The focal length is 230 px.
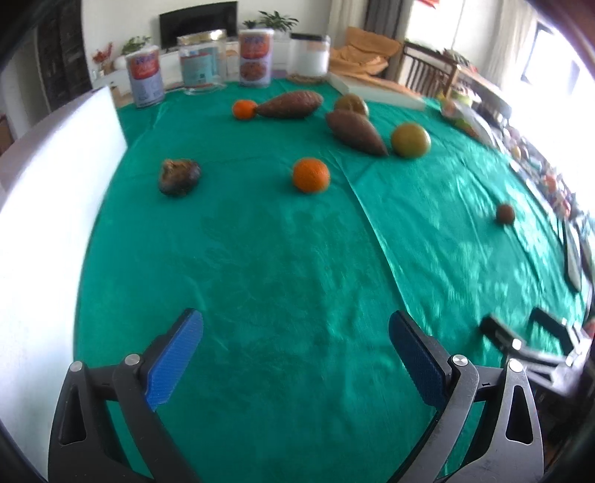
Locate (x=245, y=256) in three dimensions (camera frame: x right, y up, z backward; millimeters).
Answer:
(-34, -7, -159)

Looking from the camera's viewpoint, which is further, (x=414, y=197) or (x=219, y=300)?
(x=414, y=197)

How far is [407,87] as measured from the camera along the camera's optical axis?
1.676 meters

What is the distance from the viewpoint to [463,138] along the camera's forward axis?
362mm

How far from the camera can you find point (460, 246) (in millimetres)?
185

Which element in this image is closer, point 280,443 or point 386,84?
point 280,443

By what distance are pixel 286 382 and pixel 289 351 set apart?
19 millimetres

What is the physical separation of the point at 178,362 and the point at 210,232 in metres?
0.106

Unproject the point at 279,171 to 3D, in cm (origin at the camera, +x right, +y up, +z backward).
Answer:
(-1.5, 7.2, -21.4)

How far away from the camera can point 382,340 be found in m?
0.133

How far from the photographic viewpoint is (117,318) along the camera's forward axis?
0.397ft

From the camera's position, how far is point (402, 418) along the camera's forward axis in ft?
0.336

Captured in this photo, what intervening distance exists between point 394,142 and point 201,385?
307 mm

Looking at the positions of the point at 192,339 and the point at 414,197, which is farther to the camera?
the point at 414,197

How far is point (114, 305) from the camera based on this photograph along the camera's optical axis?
125 mm

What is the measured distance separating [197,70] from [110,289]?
0.387m

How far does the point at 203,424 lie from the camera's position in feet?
0.310

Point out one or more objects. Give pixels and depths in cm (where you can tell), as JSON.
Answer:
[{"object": "white board", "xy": [48, 208]}, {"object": "brown fruit", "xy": [351, 104], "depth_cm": 25.2}, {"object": "dark shrivelled fruit", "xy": [179, 177], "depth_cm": 17.1}, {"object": "yellow-green fruit", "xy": [410, 140], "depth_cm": 23.2}]
